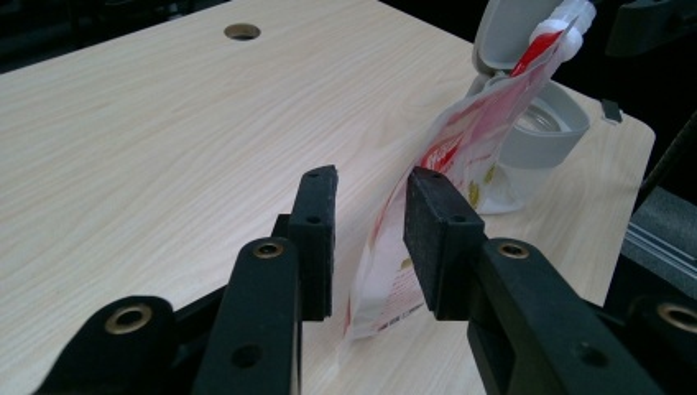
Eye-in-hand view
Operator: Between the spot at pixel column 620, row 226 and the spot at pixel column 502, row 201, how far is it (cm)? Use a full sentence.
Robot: Measured in 3D, the distance from the spot at pixel column 502, row 201 to the spot at pixel column 620, row 226 is 13.1 centimeters.
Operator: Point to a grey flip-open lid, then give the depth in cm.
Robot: column 510, row 30, 27.9 centimeters
